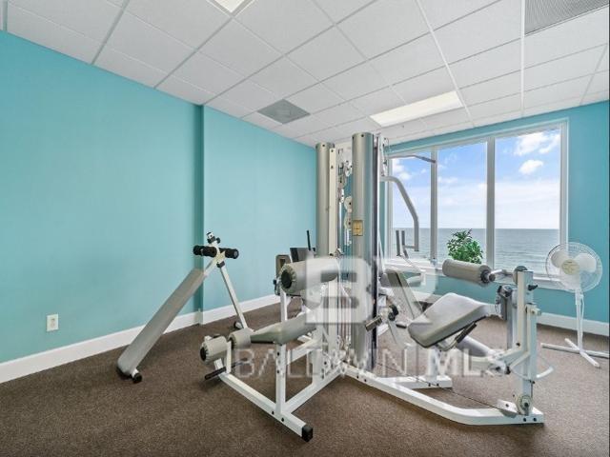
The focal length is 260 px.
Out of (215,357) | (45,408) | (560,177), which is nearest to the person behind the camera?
(215,357)

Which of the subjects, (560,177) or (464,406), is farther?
(560,177)

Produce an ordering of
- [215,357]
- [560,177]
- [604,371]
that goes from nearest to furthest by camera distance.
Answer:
[215,357], [604,371], [560,177]

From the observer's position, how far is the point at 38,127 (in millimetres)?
2100

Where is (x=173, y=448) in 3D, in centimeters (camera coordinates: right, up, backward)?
(-69, -116, -135)

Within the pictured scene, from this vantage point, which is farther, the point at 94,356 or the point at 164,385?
the point at 94,356

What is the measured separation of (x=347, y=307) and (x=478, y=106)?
2948 mm

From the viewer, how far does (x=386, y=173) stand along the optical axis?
6.54 feet

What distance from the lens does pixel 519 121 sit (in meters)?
3.35

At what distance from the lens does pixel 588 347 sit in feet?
8.38

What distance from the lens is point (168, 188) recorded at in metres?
2.91

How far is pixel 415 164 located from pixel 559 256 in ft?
8.61

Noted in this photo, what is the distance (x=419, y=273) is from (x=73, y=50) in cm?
414

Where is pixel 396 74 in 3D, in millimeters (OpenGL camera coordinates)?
(877, 1468, -2438)

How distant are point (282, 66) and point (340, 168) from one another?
46.4 inches

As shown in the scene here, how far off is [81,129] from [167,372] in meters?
2.26

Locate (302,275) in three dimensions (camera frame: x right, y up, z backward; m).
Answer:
(-0.01, -0.26, -1.39)

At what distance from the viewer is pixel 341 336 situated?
2.00 metres

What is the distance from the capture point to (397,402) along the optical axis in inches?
67.6

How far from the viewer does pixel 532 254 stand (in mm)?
3107

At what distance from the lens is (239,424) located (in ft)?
4.99

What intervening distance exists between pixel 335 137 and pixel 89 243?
139 inches

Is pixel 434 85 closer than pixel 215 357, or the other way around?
pixel 215 357
